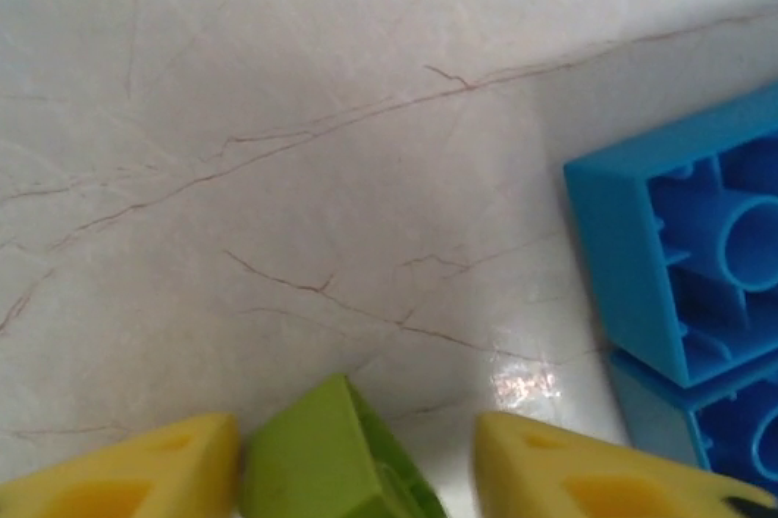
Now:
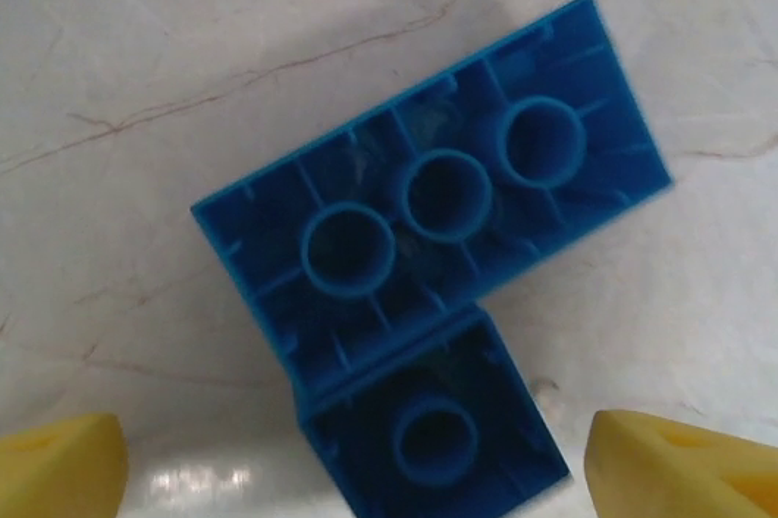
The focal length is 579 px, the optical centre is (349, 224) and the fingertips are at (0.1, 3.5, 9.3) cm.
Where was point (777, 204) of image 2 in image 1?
out of view
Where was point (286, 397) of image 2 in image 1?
[590, 376]
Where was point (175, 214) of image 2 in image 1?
[511, 184]
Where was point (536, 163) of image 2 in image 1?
out of view
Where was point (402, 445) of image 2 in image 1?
[760, 440]
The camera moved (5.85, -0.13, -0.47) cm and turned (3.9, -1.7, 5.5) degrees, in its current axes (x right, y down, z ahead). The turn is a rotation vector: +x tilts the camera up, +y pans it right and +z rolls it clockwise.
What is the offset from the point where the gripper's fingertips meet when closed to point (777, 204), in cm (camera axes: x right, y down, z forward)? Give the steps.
In image 1: out of view, so can't triangulate
Depth ~ 11.5 cm
Right of the camera = (x - centre x) * depth / focal length = (777 - 349) * 11.5 / 579 = 8.5 cm
Down from the camera = (y - centre y) * depth / focal length = (204 - 224) * 11.5 / 579 = -0.4 cm
From the fingertips = (right, down, depth) - fingertips = (8.5, -0.4, 11.5) - (0.1, 3.5, 9.3) = (8.4, -3.9, 2.2) cm
Between the fingers? no
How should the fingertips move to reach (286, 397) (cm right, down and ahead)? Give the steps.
In image 1: (590, 376)
Lens distortion: small
Corrected for the turn = (590, 376) rotated by (-3.9, 1.7, -5.5) degrees = (631, 396)
Disparity in x = 631 - 286 = 345 px
Pixels from centre = 631 - 349 = 282 px
Depth = (focal length * move right - pixels from centre * move ahead) / disparity = (579 * 5.85 - 282 * (-0.47)) / 345 = (3387.15 - (-132.54)) / 345 = 3519.69 / 345 = 10.2 cm
Right of the camera = (x - centre x) * depth / focal length = (286 - 349) * 10.2 / 579 = -1.1 cm
Down from the camera = (y - centre y) * depth / focal length = (397 - 224) * 10.2 / 579 = 3.0 cm
From the fingertips = (right, down, depth) - fingertips = (-1.1, 3.0, 10.2) - (0.1, 3.5, 9.3) = (-1.2, -0.5, 0.9) cm
Between the fingers? maybe
